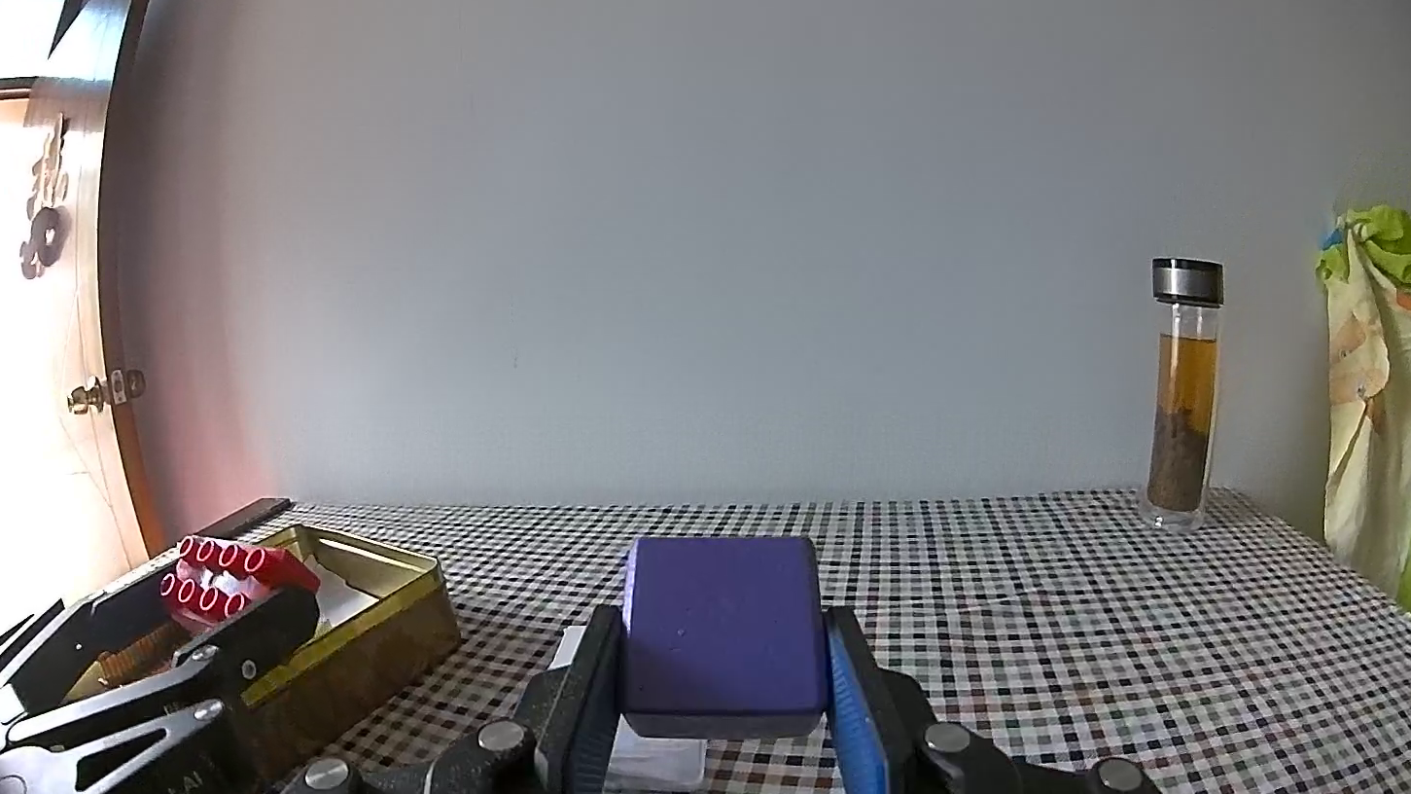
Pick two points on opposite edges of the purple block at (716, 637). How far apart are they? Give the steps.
Real size ≈ 3.7 cm
Edges: (626, 637), (824, 637)
Size in the image = 824 - 626 = 198 px
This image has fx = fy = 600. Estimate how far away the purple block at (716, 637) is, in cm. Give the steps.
Depth = focal length * real size / size in the image = 600 * 3.7 / 198 = 11.2 cm
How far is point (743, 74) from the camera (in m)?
0.431
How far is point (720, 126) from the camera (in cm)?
44.9
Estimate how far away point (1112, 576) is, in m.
0.329
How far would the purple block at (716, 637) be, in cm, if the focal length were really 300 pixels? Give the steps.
Depth = focal length * real size / size in the image = 300 * 3.7 / 198 = 5.6 cm
